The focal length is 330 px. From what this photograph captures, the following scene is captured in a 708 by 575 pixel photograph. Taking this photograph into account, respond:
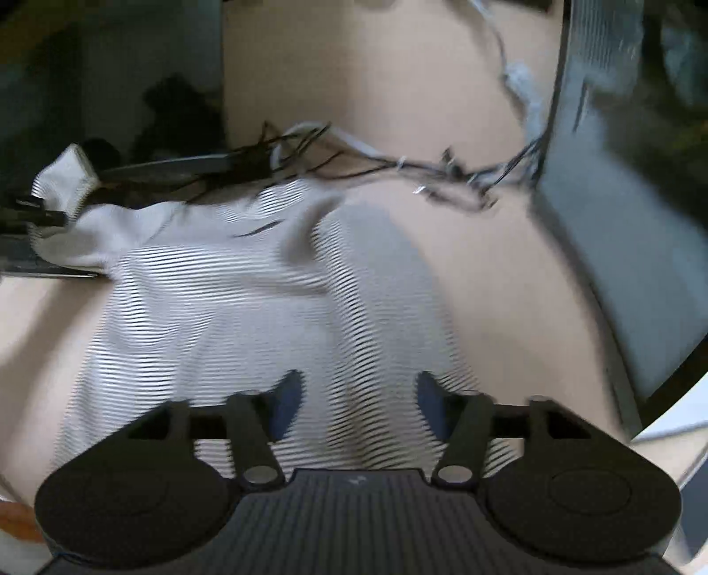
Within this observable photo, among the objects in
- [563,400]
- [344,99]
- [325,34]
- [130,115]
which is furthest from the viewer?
[344,99]

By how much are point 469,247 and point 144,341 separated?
0.971 feet

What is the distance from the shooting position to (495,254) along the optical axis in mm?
304

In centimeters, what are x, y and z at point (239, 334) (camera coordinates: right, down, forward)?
(-8.1, 1.9, 21.4)

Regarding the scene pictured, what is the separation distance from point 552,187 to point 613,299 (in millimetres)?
162

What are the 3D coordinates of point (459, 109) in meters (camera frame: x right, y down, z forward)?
(0.140, -0.272, 0.389)

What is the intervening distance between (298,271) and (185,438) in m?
0.196

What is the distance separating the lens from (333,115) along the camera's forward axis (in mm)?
422

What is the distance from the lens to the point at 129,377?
0.611 ft

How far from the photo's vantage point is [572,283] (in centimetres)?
27.7

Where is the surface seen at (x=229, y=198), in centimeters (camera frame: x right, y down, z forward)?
(-16.1, -13.3, 37.9)

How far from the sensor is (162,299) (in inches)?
8.93

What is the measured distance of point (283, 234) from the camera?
26.4 centimetres

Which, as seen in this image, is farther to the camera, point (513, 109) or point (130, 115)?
point (513, 109)

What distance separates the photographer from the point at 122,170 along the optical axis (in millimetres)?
279

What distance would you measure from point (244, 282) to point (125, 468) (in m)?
0.199

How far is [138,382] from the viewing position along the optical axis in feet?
0.606

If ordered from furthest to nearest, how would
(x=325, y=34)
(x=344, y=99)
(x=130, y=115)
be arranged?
(x=344, y=99), (x=325, y=34), (x=130, y=115)

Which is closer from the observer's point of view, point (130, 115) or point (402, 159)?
point (130, 115)

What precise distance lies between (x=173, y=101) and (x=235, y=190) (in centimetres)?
16.7

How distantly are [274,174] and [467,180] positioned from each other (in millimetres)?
260

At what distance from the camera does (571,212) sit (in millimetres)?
259

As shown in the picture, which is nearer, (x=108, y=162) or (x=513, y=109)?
(x=108, y=162)
